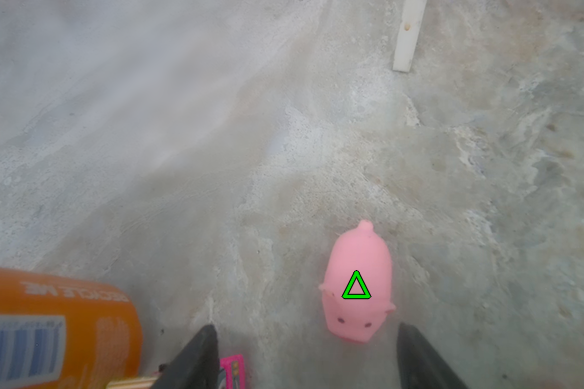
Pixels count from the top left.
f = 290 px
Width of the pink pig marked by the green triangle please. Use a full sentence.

In reality, the pink pig marked by the green triangle is 3.2 cm wide.

